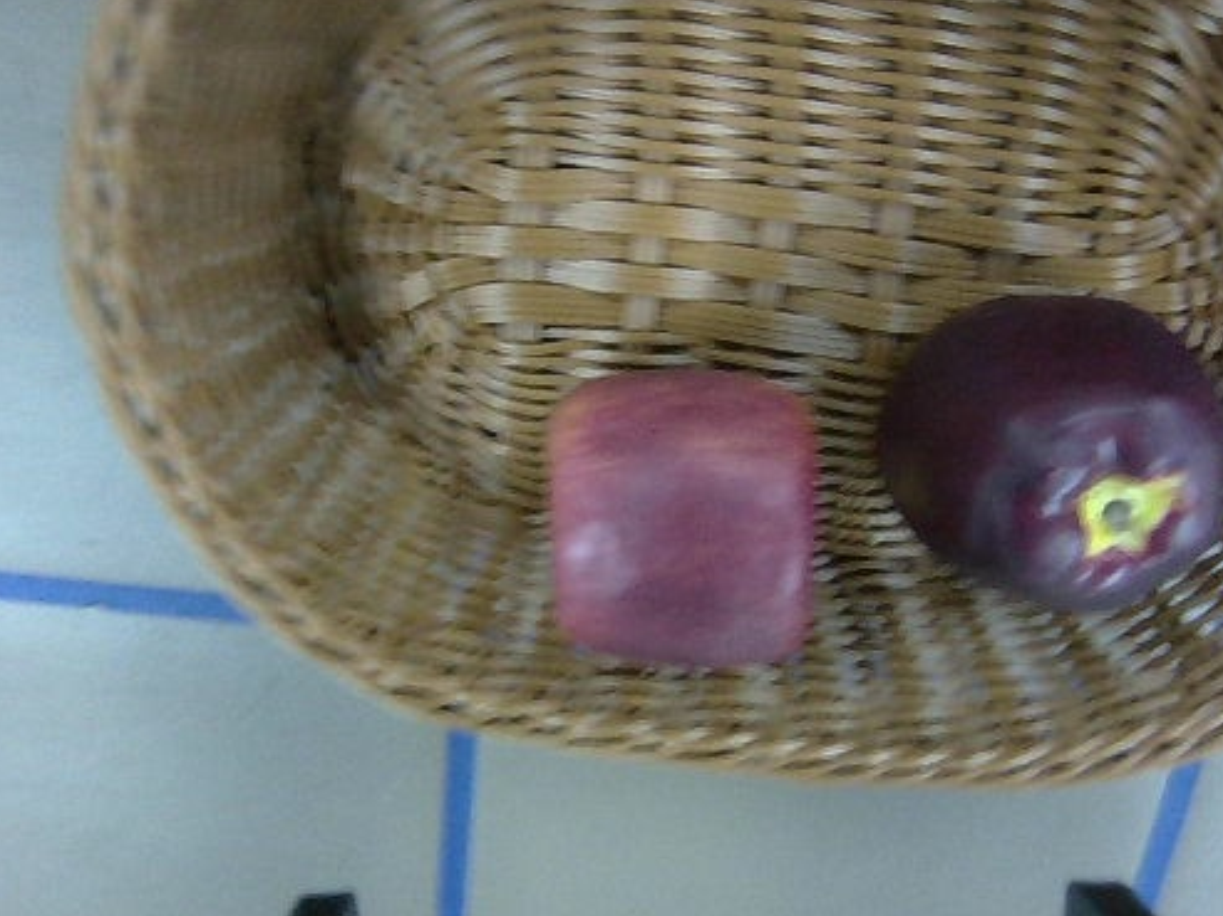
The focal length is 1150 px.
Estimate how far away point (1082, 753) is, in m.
0.305
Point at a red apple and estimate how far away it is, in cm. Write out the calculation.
Pixel: (678, 465)
Edges: (682, 371), (682, 664)
Apparent size = 664 − 371 = 293 px
Real size ≈ 7.1 cm
Distance = focal length × real size / apparent size = 1150 × 7.1 / 293 = 27.9 cm
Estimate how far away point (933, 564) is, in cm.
34.3
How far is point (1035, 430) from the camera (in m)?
0.260
